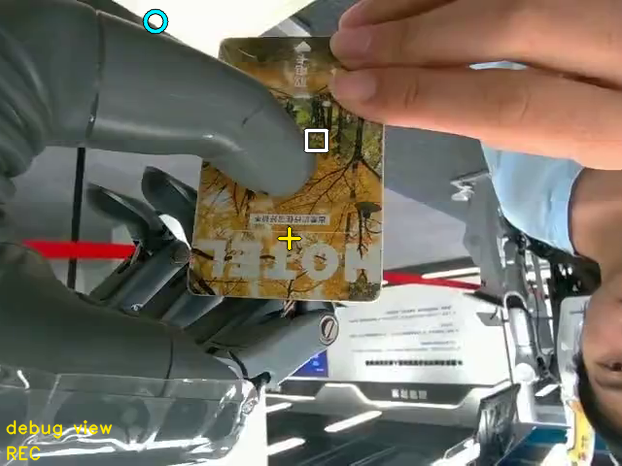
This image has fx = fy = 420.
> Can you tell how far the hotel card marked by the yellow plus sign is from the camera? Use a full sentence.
Seen from the camera, the hotel card marked by the yellow plus sign lies at a depth of 0.126 m.
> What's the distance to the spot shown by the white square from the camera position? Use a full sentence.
Looking through the camera, the spot shown by the white square is about 0.128 m away.
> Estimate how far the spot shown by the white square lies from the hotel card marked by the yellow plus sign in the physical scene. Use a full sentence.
Measured in 3D, the distance from the hotel card marked by the yellow plus sign to the spot shown by the white square is 0.031 m.
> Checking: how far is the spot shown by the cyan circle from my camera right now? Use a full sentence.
Measured from the camera, the spot shown by the cyan circle is 0.488 m away.
